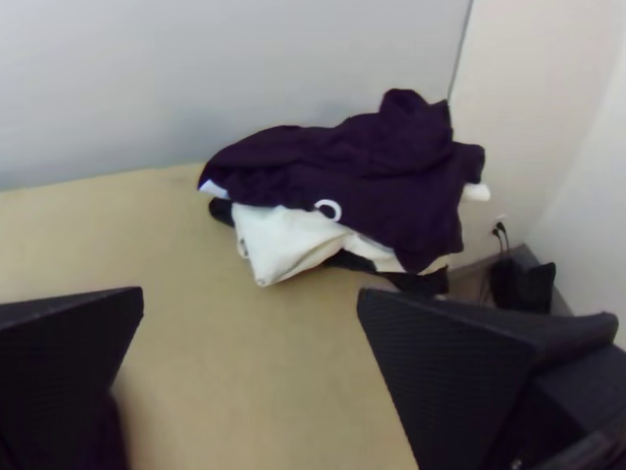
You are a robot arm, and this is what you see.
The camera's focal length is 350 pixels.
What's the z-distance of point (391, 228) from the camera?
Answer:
0.328 m.
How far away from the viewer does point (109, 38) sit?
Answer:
0.392 m.
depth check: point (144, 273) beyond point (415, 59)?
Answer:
Nope.
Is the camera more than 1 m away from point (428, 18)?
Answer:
Nope.
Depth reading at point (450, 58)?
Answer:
0.642 m.
